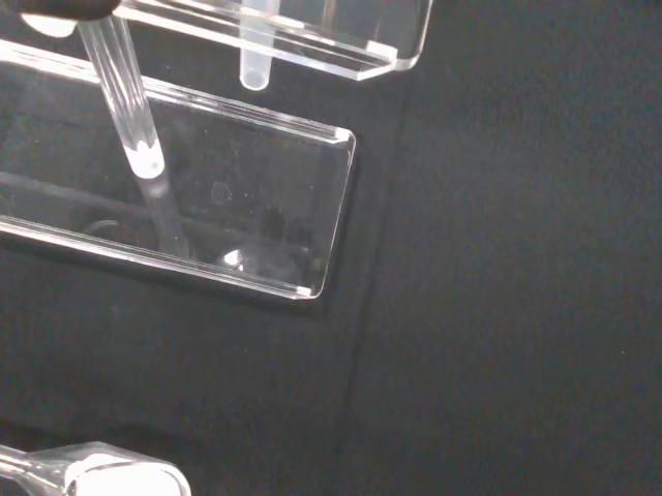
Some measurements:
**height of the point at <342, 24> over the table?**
roughly 185 mm

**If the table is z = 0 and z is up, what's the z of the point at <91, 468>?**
roughly 21 mm

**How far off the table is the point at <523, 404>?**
roughly 0 mm

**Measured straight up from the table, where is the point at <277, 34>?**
roughly 182 mm

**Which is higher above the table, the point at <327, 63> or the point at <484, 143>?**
the point at <327, 63>

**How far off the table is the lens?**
roughly 304 mm

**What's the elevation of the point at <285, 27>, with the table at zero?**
roughly 184 mm

